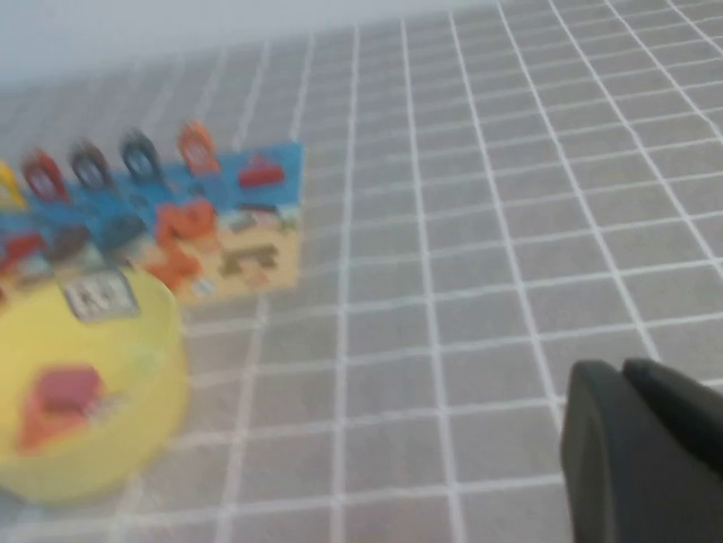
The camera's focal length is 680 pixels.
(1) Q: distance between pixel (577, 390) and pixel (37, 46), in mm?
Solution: 810 millimeters.
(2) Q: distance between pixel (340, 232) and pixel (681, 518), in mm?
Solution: 373 millimeters.
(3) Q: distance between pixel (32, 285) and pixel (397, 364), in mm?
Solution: 260 millimeters.
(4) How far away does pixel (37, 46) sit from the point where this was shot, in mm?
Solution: 767 millimeters.
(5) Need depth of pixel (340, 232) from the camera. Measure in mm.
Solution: 434 millimeters.
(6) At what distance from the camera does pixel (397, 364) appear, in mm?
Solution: 335 millimeters.
